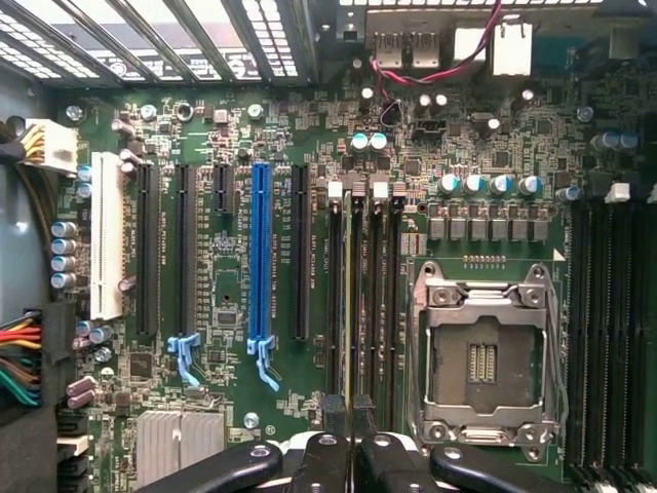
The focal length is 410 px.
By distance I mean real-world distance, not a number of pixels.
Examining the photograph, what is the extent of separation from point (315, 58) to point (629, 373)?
22.4 centimetres

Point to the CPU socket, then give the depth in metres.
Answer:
(482,361), 0.210 metres

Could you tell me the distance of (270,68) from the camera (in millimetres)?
193

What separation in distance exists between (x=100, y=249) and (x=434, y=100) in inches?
7.33

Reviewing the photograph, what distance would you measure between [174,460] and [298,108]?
198mm

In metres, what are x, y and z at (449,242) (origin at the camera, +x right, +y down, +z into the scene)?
(0.063, -0.004, 0.211)

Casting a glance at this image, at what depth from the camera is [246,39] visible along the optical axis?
16.5 centimetres

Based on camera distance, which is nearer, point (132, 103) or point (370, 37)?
point (370, 37)

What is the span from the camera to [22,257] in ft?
0.680

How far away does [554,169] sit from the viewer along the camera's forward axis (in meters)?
0.208

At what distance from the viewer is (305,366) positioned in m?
0.216

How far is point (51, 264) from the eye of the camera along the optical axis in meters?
0.214

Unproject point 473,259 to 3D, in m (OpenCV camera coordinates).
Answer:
(0.076, 0.004, 0.211)

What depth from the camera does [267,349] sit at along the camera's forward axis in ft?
0.683

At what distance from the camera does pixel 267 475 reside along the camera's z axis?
0.267ft

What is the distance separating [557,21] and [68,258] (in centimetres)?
27.0

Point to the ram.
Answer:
(347, 308)

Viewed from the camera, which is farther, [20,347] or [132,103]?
[132,103]
